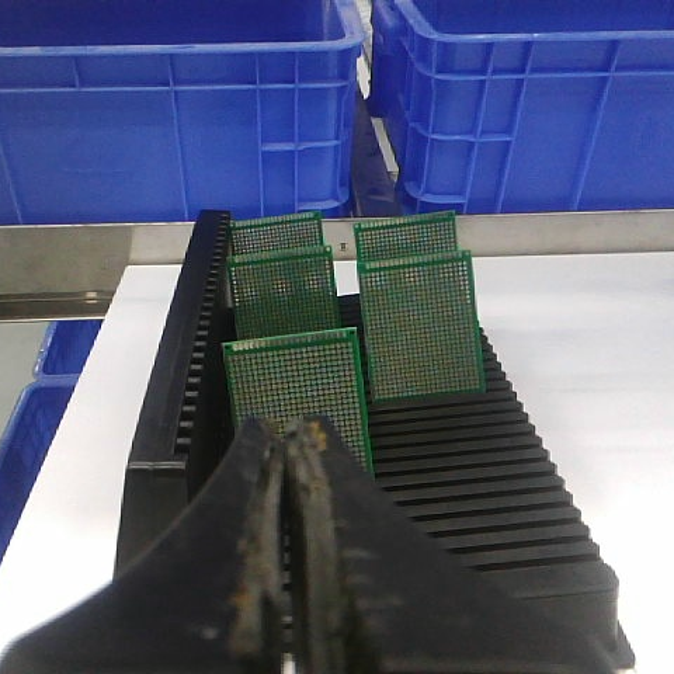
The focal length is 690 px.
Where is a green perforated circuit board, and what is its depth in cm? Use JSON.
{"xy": [288, 378], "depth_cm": 30.4}
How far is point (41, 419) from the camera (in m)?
0.994
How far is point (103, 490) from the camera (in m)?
0.357
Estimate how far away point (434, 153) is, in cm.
56.0
